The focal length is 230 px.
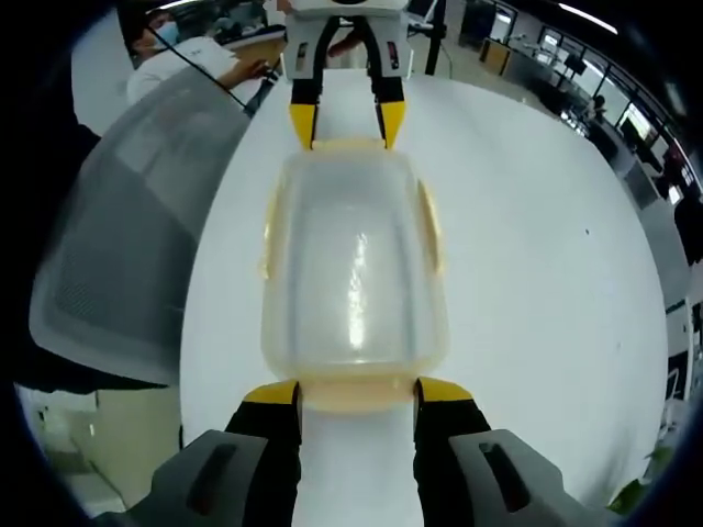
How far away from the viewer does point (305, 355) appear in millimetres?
174

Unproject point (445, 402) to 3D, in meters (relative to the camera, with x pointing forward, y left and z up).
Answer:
(0.079, -0.037, -0.053)

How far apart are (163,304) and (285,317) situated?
0.179 metres

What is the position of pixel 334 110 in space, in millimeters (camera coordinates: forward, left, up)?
(329, 35, 274)

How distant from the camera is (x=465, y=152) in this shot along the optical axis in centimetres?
29.3

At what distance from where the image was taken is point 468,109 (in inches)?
14.24

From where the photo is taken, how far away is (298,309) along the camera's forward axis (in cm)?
18.8

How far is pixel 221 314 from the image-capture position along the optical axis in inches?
7.82

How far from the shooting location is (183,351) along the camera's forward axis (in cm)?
18.2

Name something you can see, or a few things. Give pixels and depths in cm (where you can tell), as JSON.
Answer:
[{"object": "chair", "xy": [121, 242]}, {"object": "table", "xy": [549, 275], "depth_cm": 21.7}, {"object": "container", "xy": [352, 264], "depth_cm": 20.0}, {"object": "person", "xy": [207, 51]}]

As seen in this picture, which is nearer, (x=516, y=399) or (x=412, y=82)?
(x=516, y=399)

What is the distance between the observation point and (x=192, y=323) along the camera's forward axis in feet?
0.637

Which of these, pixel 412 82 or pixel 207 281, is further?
pixel 412 82

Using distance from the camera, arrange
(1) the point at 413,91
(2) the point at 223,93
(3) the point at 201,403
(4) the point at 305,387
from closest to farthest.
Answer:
1. (4) the point at 305,387
2. (3) the point at 201,403
3. (2) the point at 223,93
4. (1) the point at 413,91

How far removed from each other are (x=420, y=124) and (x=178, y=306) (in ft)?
1.462

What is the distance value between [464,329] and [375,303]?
0.089 m

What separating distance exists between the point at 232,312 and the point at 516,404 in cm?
29.8

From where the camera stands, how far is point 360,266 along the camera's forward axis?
0.199 metres
